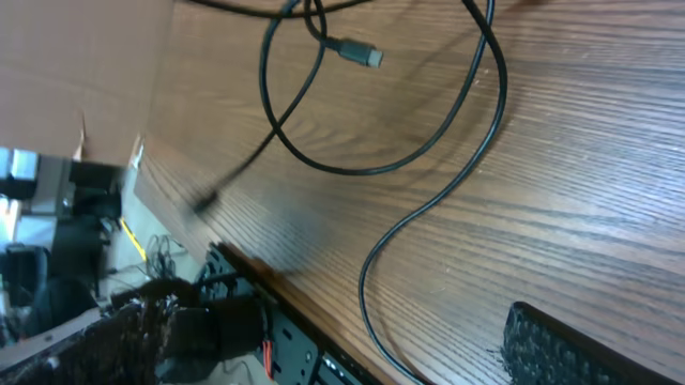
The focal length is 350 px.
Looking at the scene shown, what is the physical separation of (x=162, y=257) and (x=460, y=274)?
9.369 feet

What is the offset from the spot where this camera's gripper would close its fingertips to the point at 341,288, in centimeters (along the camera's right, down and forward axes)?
(0.3, 6.5, 26.0)

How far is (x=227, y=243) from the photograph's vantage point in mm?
504

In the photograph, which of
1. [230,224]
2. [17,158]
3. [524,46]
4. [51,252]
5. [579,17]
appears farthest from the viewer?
[51,252]

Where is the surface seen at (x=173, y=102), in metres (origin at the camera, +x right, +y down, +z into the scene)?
(-0.325, -0.174, 0.678)

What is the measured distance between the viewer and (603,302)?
214mm

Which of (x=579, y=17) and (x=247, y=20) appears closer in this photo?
(x=579, y=17)

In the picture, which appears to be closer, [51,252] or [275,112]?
[275,112]

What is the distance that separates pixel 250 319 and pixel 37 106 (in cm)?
60.2

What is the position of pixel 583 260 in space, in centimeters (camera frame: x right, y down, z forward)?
(15.8, 4.5, 22.3)

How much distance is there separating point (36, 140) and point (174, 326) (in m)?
0.595

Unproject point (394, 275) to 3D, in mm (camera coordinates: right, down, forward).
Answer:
(50, 77, 315)

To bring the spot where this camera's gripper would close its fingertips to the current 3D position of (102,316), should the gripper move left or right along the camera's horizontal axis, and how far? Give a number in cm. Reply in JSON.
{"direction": "left", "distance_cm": 18.9}

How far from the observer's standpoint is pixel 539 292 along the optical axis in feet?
0.779

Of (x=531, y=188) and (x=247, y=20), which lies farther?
(x=247, y=20)

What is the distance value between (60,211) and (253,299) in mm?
3880

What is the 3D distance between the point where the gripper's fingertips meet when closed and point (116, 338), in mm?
52

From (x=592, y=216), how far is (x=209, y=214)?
0.493 meters

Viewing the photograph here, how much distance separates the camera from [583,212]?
0.738ft

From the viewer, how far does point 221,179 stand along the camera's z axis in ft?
1.746

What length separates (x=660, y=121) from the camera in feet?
0.668

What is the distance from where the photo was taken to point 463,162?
0.281 meters

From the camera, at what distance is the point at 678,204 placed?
0.644 feet

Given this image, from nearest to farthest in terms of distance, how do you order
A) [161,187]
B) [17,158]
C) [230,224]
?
[230,224] < [161,187] < [17,158]

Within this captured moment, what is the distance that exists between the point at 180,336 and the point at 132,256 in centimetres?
336.3

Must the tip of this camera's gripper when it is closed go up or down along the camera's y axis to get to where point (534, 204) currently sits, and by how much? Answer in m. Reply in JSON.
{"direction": "up", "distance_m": 0.025}

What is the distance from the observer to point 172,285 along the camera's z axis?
1.049ft
